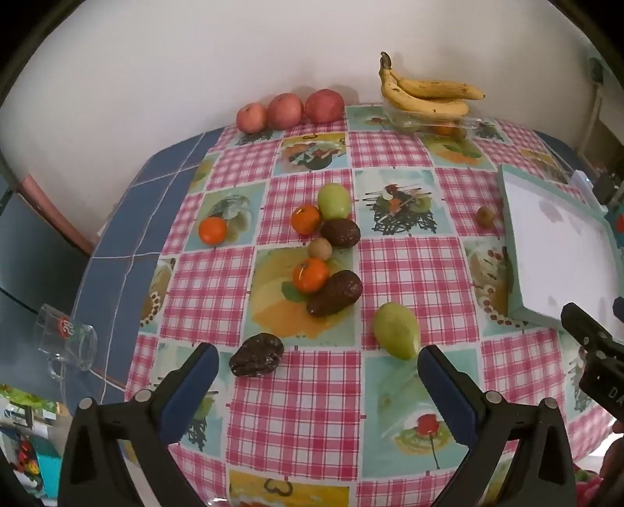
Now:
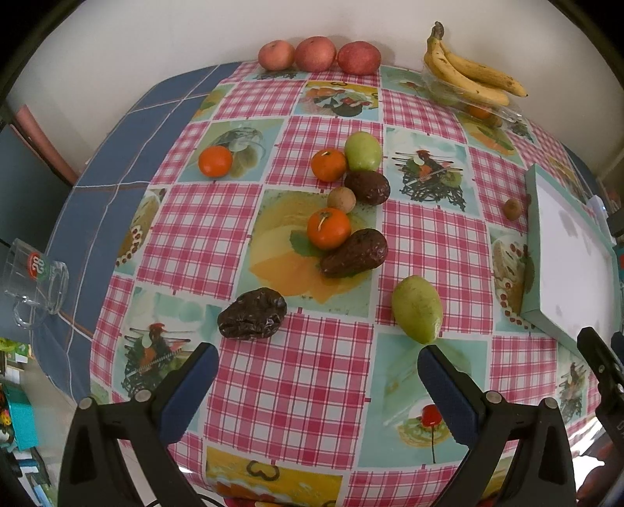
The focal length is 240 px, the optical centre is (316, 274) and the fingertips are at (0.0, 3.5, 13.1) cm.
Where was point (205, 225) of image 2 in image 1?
[212, 286]
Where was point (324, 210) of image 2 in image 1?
[304, 261]
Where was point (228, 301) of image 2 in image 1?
[237, 347]
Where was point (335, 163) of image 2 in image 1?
[311, 218]
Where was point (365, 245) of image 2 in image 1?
[340, 285]
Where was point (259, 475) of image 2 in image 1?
[275, 491]
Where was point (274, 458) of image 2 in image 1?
[287, 474]
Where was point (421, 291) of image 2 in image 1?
[398, 315]
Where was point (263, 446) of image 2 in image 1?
[277, 465]
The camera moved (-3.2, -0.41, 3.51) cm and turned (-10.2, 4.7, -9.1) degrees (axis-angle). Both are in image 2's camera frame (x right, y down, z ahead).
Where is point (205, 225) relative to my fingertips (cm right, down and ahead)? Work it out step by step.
In image 1: (212, 286)
Lens distortion: too large to triangulate
Estimated depth ≈ 21.9 cm
Right of the camera ≈ -11.1 cm
Down from the camera ≈ -4.9 cm
Offset = (right, down, depth) - fingertips = (-11.1, -4.9, 21.9) - (0.0, 3.5, 13.1) = (-11.1, -8.4, 8.8) cm
Would closing now pinch that exact spot? no
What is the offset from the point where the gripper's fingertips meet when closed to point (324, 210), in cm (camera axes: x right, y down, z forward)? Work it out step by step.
In image 1: (304, 261)
Lens distortion: small
Without the rotation = (304, 261) rotated by (10.2, -4.7, 9.1) degrees = (289, 214)
Parallax in x = 289 - 324 = -35 px
Pixels from centre = 289 - 316 = -27 px
Depth = (focal length * move right - pixels from centre * move ahead) / parallax = (240 * (-3.2) - (-27) * 3.51) / (-35) = (-768 - (-94.77)) / (-35) = -673.23 / (-35) = 19.2 cm
Right of the camera = (x - centre x) * depth / focal length = (324 - 316) * 19.2 / 240 = 0.6 cm
Down from the camera = (y - centre y) * depth / focal length = (210 - 274) * 19.2 / 240 = -5.1 cm
Offset = (right, down, depth) - fingertips = (0.6, -5.1, 19.2) - (0.0, 3.5, 13.1) = (0.6, -8.6, 6.1) cm
Would closing now pinch that exact spot? no
